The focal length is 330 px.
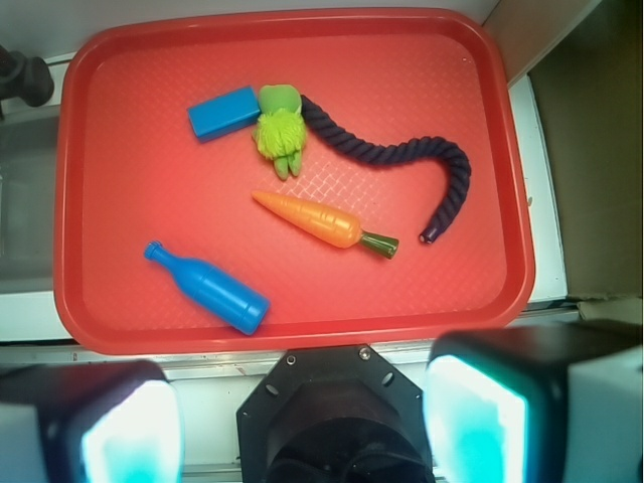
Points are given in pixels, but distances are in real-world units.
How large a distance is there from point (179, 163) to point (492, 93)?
0.29 meters

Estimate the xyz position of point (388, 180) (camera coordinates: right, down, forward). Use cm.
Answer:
(7.3, -5.8, 29.3)

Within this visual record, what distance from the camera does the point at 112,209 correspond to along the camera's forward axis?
0.29m

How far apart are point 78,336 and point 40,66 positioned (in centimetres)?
26.3

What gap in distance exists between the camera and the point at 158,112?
0.978 ft

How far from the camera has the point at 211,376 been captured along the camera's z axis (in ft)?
0.93

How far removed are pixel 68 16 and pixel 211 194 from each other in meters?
0.22

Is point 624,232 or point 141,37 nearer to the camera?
point 624,232

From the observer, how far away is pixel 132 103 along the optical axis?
0.983 ft

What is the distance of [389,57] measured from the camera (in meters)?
0.30

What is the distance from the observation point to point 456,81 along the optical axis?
0.30 m

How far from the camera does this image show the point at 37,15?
0.27m

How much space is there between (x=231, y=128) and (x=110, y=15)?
0.533 ft

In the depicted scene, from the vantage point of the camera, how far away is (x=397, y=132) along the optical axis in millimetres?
297

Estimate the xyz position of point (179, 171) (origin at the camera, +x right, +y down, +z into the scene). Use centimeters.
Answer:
(-11.2, -6.7, 29.3)

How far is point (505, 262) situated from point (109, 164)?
369 mm

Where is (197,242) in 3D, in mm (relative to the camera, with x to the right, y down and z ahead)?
(-94, -4, 288)

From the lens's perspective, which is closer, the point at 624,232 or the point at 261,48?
the point at 624,232

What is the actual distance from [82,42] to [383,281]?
1.230 feet

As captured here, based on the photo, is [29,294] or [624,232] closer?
[624,232]

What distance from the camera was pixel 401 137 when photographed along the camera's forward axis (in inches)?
11.67
